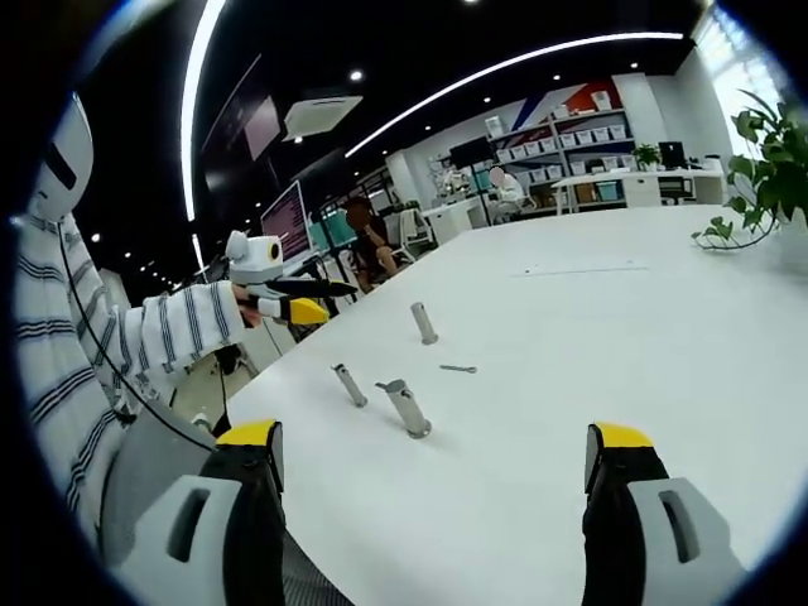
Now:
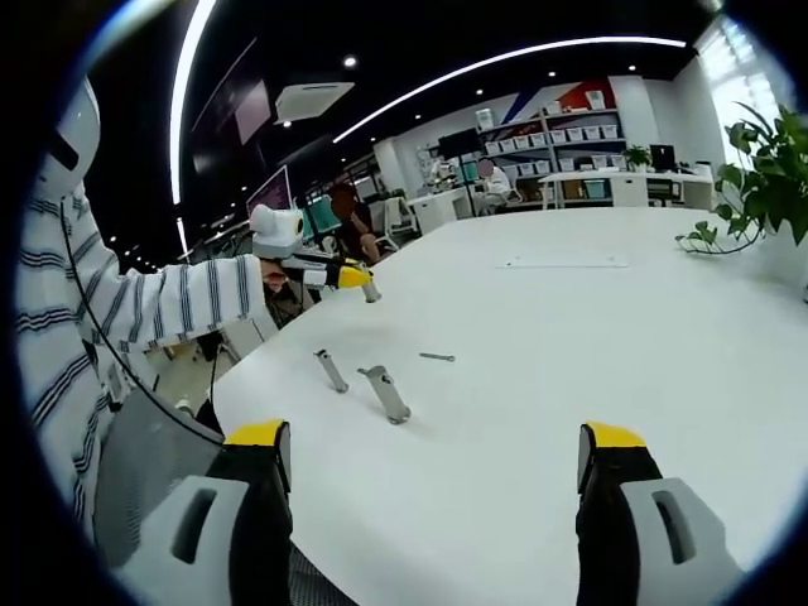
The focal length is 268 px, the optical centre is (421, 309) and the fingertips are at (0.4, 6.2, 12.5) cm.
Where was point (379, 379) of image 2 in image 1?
[398, 393]
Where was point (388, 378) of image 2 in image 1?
[407, 392]
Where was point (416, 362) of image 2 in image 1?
[437, 375]
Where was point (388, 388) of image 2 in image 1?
[407, 402]
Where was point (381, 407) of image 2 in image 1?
[401, 421]
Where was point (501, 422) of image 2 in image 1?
[525, 433]
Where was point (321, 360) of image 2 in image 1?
[339, 374]
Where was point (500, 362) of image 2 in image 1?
[522, 372]
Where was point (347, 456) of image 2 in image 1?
[365, 472]
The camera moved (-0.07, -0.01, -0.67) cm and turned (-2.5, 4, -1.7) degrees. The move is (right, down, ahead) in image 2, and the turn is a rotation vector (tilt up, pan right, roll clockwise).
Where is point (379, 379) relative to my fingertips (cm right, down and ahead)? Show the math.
Same point in image 1: (398, 393)
Lens distortion: small
With the camera's turn undone = (398, 393) rotated by (2.5, -4, 1.7) degrees = (377, 380)
Disparity in x = 377 - 379 = -2 px, too small to triangulate
Depth by eye: about 23.5 cm
Right of the camera: about -3.8 cm
Down from the camera: about 6.3 cm
Offset = (right, down, depth) - fingertips = (-3.8, 6.3, 23.5) - (0.4, 6.2, 12.5) = (-4.2, 0.1, 11.0) cm
Is that point where the fingertips would close? no
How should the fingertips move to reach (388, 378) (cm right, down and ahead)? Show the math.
Same point in image 1: (407, 392)
Lens distortion: small
With the camera's turn undone = (407, 392) rotated by (2.5, -4, 1.7) degrees = (386, 379)
Disparity in x = 386 - 388 = -2 px, too small to triangulate
Depth by eye: about 23.7 cm
Right of the camera = (x - centre x) * depth / focal length = (388 - 421) * 23.7 / 268 = -2.9 cm
Down from the camera = (y - centre y) * depth / focal length = (378 - 309) * 23.7 / 268 = 6.1 cm
Offset = (right, down, depth) - fingertips = (-2.9, 6.1, 23.7) - (0.4, 6.2, 12.5) = (-3.3, -0.1, 11.2) cm
Is that point where the fingertips would close? no
